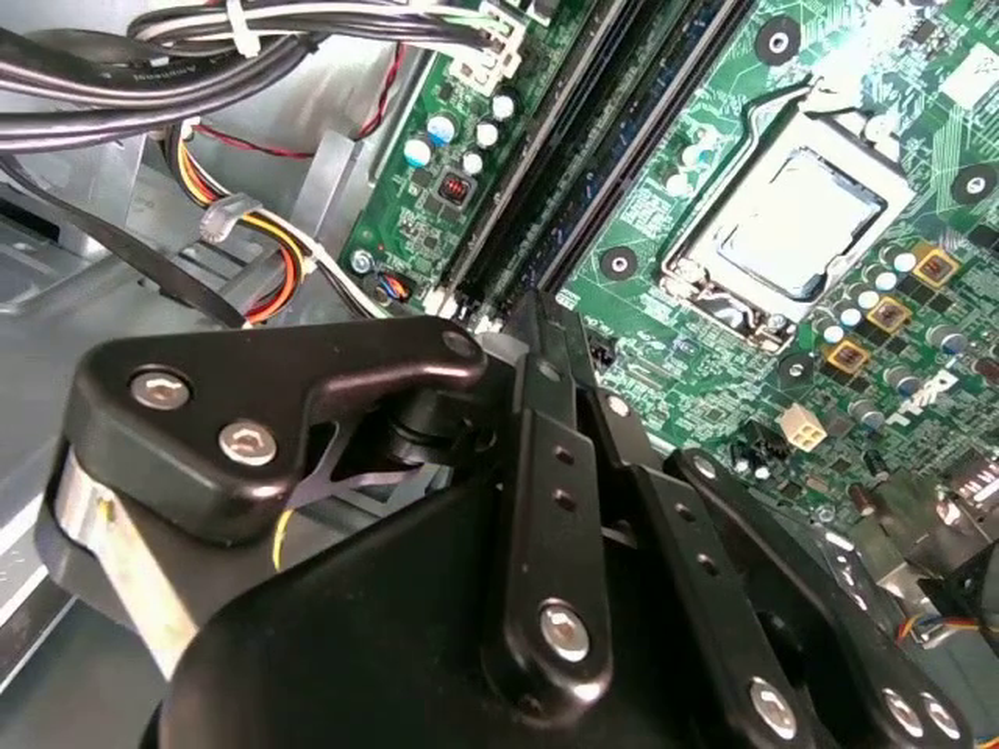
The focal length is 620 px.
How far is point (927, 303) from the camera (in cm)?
20.1
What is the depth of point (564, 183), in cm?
18.1
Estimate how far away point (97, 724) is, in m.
0.168
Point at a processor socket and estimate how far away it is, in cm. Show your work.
Position in the image: (809, 194)
Endpoints: (725, 325), (856, 113)
Size in the image = √((856 - 725)² + (325 - 113)²) = 249 px
Actual size ≈ 7.2 cm
Distance = focal length · actual size / size in the image = 620 · 7.2 / 249 = 17.9 cm
